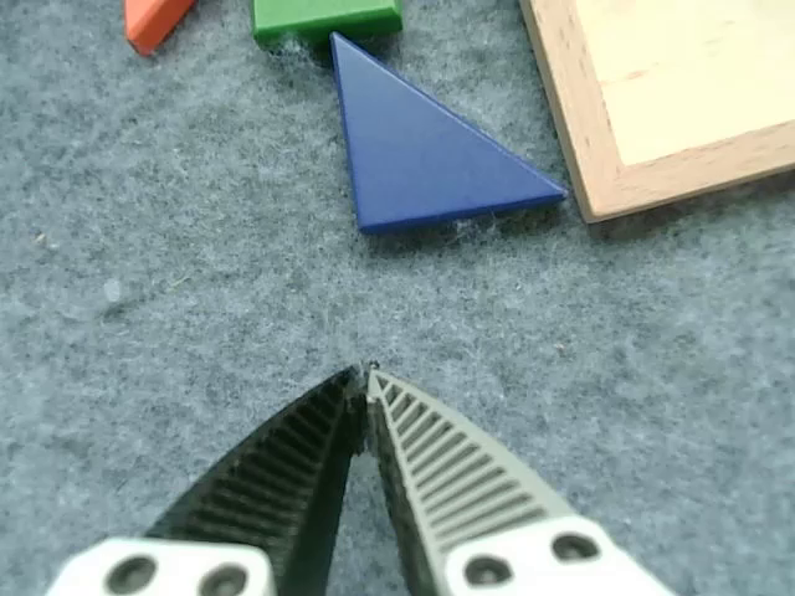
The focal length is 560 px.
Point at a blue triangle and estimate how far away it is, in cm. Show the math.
Position in the image: (424, 168)
Edges: (368, 231), (450, 112)
Size in pixels = √((450 - 368)² + (231 - 112)²) = 145 px
True size ≈ 3.3 cm
Depth = focal length · true size / size in pixels = 560 · 3.3 / 145 = 12.7 cm
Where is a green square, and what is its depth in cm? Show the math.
Position in the image: (311, 19)
Edges: (254, 22), (401, 22)
Size in pixels = 401 - 254 = 147 px
True size ≈ 3.4 cm
Depth = focal length · true size / size in pixels = 560 · 3.4 / 147 = 13.0 cm
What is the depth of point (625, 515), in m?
0.13
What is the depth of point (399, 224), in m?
0.13
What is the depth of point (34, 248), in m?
0.14
